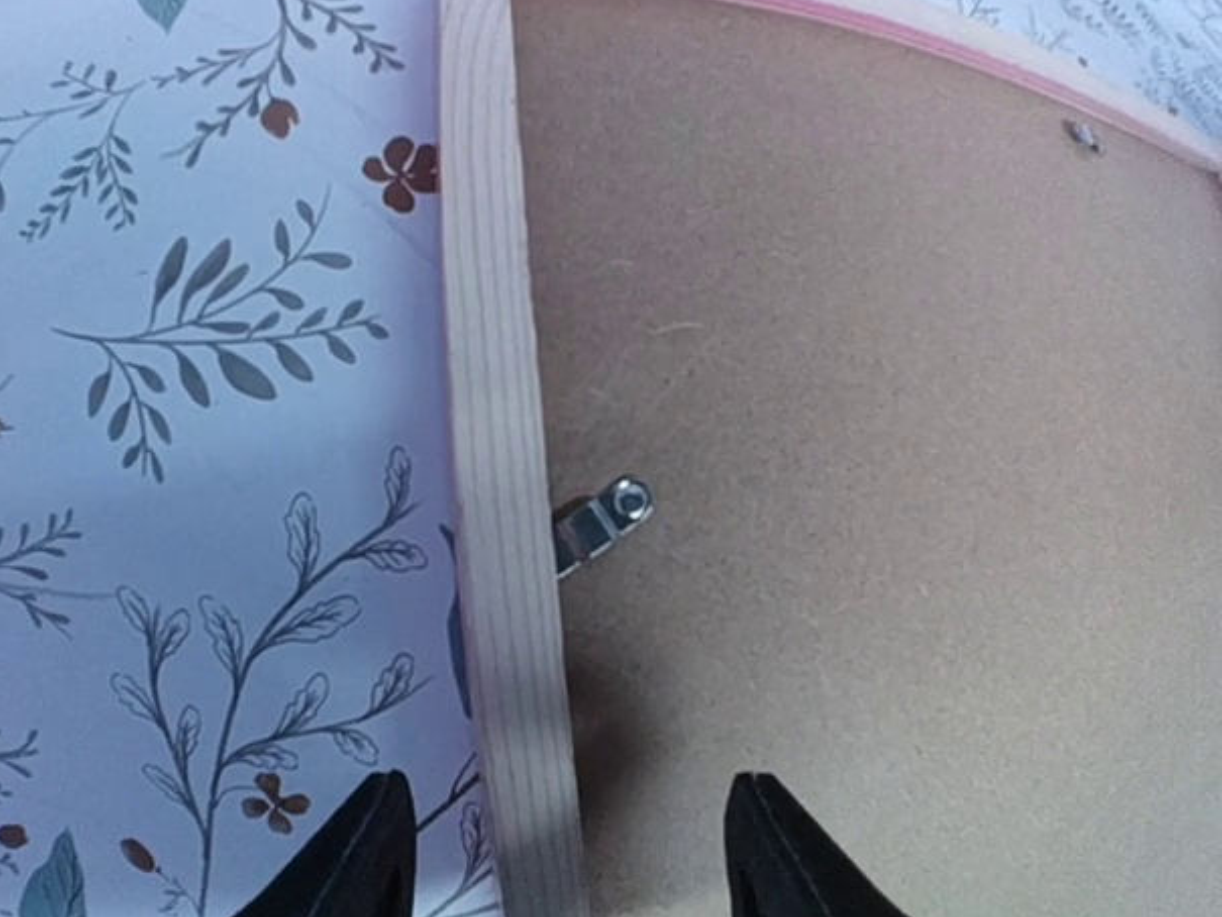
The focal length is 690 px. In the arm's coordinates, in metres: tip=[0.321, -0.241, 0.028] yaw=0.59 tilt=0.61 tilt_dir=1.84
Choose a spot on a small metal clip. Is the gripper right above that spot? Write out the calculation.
Small metal clip: pixel (596, 524)
Going straight down, the gripper lands at: (548, 769)
Gap right in the picture ~ 0.010 m
Gap up in the picture ~ 0.044 m
Picture right, in the arm's axes = (cos(yaw), sin(yaw)) = (cos(0.59), sin(0.59)) = (0.831, 0.556)
Picture up, in the arm's axes = (-sin(yaw), cos(yaw)) = (-0.556, 0.831)
Move = gap right * picture right + gap up * picture up = 0.010 * (0.831, 0.556) + 0.044 * (-0.556, 0.831) = (-0.016, 0.042) m
New position = tip + move = (0.321, -0.241) + (-0.016, 0.042) = (0.305, -0.199) m
Length of the move = sqrt((-0.016)**2 + 0.042**2) = 0.045 m
Lined up (within 0.02 m)? 0.045 >= 0.02, so no
